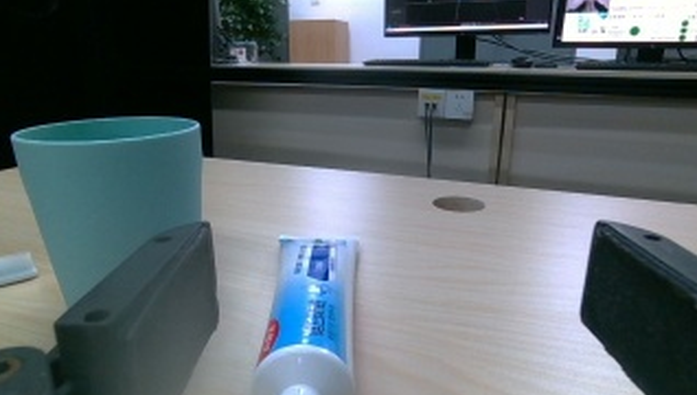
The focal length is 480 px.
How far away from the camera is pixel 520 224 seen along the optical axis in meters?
0.393

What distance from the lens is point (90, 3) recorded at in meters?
1.279

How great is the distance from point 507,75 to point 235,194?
84.7cm

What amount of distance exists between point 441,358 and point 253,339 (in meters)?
0.094

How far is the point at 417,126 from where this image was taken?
149.2 centimetres

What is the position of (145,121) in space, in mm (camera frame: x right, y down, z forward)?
(-120, -44, 285)

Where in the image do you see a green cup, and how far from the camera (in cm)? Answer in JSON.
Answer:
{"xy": [108, 189], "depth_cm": 21.2}

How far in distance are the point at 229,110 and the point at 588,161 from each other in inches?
46.77

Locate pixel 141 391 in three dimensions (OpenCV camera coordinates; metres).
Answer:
(-0.029, 0.027, 0.066)

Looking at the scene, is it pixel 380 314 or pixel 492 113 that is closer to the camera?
pixel 380 314

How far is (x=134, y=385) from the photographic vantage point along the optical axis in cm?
6.5

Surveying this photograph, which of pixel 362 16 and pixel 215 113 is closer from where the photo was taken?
pixel 215 113

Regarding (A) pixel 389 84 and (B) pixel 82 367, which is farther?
(A) pixel 389 84

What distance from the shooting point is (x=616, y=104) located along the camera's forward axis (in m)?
1.298

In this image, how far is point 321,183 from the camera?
524 mm

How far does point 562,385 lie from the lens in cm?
20.2

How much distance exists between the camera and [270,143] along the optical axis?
1693 mm

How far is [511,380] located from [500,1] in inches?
65.90

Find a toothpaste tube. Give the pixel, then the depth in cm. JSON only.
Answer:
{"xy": [312, 334], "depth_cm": 17.7}
